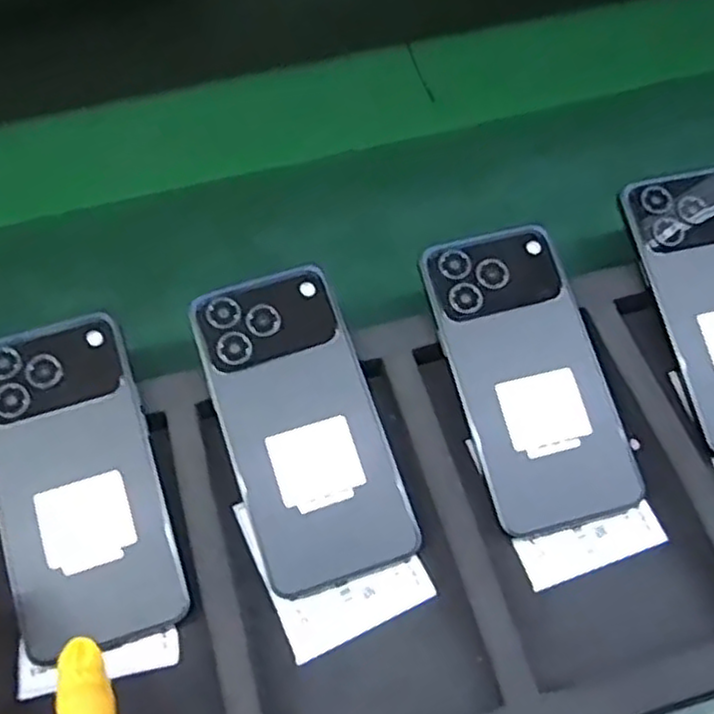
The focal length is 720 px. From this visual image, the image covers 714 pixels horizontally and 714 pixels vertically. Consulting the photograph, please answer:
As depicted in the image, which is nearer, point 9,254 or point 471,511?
point 471,511

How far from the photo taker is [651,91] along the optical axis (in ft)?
1.679

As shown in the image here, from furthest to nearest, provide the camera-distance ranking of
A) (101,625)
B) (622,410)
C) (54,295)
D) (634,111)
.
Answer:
(634,111), (54,295), (622,410), (101,625)

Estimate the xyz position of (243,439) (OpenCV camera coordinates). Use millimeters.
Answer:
(-56, 42, 358)

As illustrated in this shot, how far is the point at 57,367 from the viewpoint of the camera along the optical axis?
36.7cm

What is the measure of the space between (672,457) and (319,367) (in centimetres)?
18.3

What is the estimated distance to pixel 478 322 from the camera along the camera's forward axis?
1.258 ft

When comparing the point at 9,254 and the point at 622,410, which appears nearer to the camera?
the point at 622,410

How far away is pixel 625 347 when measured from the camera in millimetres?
384

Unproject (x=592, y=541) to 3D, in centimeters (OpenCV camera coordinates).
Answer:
(11.7, 9.3, 35.2)

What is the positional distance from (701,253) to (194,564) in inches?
12.32

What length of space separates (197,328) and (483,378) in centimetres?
15.0

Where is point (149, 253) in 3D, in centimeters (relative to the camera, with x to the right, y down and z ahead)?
(-13.2, -6.4, 46.8)

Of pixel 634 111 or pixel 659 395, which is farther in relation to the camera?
pixel 634 111

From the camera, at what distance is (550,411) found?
0.368 m

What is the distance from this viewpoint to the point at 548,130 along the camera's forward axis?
504 millimetres

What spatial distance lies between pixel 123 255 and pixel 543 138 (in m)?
0.290

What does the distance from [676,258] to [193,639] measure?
0.321 metres

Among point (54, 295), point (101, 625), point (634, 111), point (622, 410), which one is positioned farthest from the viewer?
point (634, 111)

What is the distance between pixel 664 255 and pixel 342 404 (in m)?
0.196

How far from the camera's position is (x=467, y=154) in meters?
0.485

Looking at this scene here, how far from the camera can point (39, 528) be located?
1.117 ft

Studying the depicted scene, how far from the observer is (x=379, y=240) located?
1.579ft
